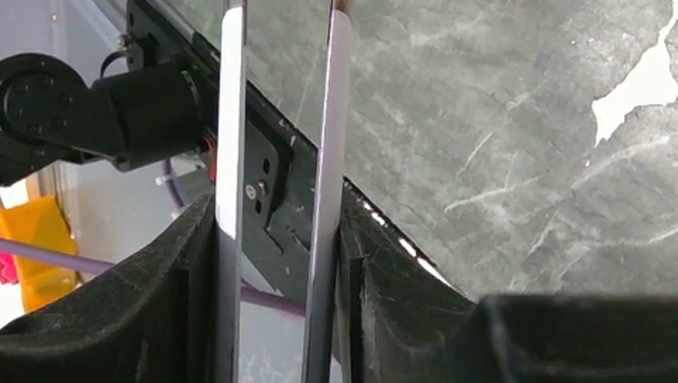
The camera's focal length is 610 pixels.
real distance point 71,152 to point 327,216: 0.303 m
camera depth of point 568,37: 0.207 m
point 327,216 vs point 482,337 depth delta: 0.086 m
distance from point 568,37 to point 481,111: 0.048 m
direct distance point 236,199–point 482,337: 0.091 m
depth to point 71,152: 0.378 m
